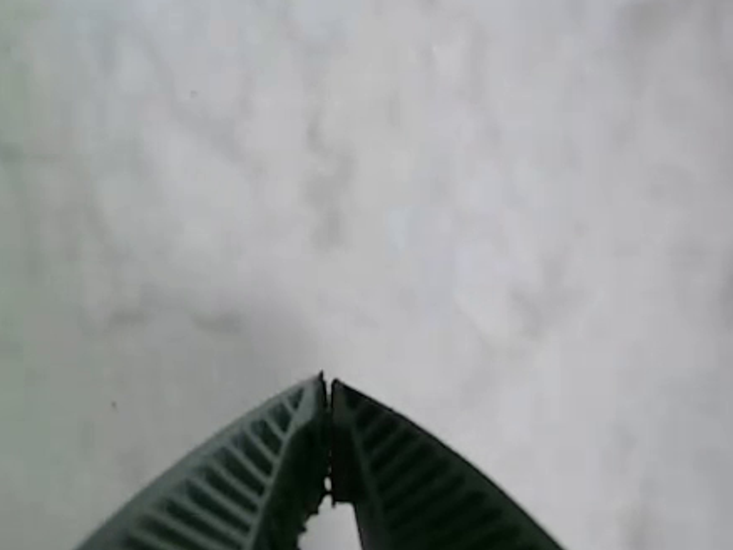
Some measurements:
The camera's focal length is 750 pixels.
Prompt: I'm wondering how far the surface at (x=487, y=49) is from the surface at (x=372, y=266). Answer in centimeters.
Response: 4.6 centimeters

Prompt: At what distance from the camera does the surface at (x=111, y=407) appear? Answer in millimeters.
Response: 159 millimeters

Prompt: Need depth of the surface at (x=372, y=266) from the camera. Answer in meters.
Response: 0.146 meters

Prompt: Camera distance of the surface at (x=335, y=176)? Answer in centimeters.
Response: 14.6 centimeters

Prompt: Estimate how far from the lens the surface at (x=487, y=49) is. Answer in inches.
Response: 5.5 inches

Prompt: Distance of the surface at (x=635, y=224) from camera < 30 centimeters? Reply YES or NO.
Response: YES

